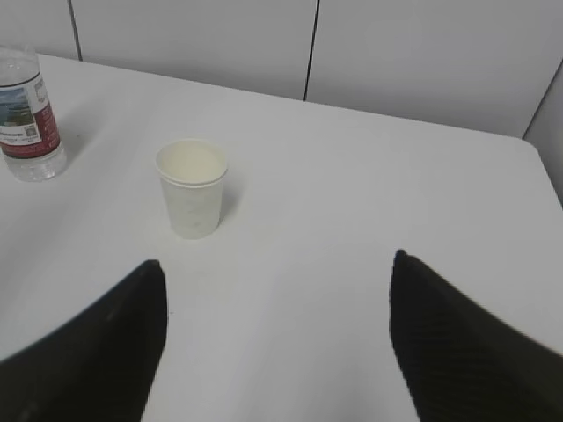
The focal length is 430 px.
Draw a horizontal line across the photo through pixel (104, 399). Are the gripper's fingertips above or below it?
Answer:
above
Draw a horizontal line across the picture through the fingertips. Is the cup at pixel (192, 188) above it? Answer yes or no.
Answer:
yes
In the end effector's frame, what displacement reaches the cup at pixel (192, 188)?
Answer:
left 7.8 cm / down 9.2 cm / forward 28.2 cm
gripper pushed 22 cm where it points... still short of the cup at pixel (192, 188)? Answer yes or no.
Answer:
yes
